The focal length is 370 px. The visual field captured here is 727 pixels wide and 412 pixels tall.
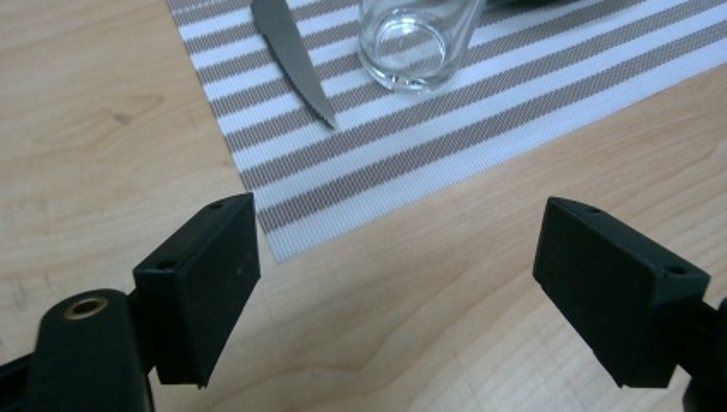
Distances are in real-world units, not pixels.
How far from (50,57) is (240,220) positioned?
192mm

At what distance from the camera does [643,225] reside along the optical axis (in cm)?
17.7

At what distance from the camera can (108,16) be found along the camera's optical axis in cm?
20.9

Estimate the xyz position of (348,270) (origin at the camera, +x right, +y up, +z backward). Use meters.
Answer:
(-0.006, -0.028, -0.162)

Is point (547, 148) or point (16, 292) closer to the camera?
point (16, 292)

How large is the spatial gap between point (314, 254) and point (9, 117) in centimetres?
16.7

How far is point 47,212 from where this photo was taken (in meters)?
0.165

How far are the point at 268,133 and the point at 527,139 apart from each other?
5.19 inches

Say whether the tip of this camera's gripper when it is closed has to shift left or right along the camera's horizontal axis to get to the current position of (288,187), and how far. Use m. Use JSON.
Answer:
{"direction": "left", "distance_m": 0.045}

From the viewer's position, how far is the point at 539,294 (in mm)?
162

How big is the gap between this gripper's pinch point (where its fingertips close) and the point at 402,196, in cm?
6.4

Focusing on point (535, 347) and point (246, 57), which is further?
point (246, 57)

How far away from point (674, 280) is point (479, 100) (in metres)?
0.151

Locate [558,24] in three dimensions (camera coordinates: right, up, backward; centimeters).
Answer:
(11.7, 10.9, -22.3)

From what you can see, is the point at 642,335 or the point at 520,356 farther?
the point at 520,356

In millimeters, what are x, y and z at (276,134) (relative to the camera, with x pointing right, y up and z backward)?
(-43, 36, -185)

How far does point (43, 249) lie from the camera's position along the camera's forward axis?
0.522 feet

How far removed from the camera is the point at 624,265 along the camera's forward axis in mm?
72

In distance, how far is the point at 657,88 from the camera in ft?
0.683

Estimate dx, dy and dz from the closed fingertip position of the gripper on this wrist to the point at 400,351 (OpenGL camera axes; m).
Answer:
(0.005, -0.051, -0.038)

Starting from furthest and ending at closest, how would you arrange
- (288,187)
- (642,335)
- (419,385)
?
(288,187) > (419,385) > (642,335)

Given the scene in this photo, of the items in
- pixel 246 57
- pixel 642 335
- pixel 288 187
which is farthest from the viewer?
pixel 246 57

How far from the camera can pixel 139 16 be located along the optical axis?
210 millimetres

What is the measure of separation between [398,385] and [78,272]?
14.2 cm

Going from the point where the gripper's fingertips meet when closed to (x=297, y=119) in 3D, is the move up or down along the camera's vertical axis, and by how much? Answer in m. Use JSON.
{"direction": "up", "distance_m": 0.052}

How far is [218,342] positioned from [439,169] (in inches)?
5.22

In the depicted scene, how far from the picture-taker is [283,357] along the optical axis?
14.8cm
